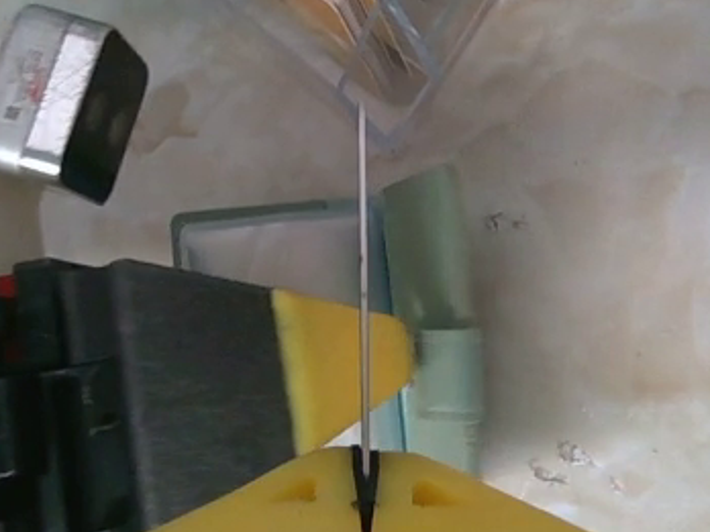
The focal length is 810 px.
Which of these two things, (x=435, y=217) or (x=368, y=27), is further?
(x=435, y=217)

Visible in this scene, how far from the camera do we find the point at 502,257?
9.84 inches

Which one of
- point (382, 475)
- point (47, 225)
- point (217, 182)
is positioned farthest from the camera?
point (47, 225)

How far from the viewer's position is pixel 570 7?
234 millimetres

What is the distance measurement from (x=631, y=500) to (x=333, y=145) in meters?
0.15

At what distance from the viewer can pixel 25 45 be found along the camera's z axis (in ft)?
0.61

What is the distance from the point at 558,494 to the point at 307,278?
0.10 metres

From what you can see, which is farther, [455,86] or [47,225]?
[47,225]

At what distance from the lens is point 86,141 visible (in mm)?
197

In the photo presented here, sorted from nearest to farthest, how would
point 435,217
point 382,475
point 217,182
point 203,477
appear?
point 382,475 → point 203,477 → point 435,217 → point 217,182

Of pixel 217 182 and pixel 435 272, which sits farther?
pixel 217 182

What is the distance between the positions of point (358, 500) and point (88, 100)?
142 mm

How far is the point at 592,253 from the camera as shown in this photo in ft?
0.77

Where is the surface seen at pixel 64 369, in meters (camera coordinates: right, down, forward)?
(-0.062, 0.022, 0.173)

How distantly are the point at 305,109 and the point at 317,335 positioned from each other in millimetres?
139

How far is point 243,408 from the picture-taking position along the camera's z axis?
0.552 feet

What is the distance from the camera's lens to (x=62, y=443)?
0.17 meters

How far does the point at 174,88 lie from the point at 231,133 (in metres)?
0.04

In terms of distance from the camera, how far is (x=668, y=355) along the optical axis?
0.733 feet

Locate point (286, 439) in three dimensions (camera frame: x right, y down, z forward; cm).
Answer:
(-1.4, 3.5, 16.8)

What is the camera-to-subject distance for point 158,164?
33.7 centimetres

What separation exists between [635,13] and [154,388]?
0.544 ft

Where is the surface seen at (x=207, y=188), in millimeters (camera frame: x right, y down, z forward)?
(-59, -31, 321)
